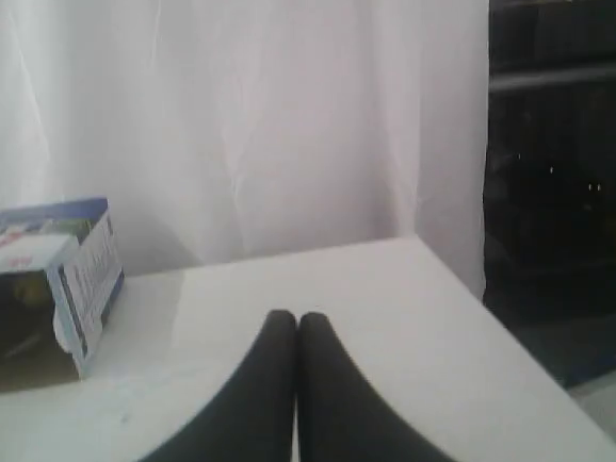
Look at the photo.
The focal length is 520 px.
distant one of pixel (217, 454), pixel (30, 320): pixel (30, 320)
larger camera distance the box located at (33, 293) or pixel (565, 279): pixel (565, 279)
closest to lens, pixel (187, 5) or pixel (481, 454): pixel (481, 454)
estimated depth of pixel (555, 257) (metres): 2.043
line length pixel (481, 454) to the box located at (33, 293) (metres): 0.419
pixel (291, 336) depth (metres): 0.101
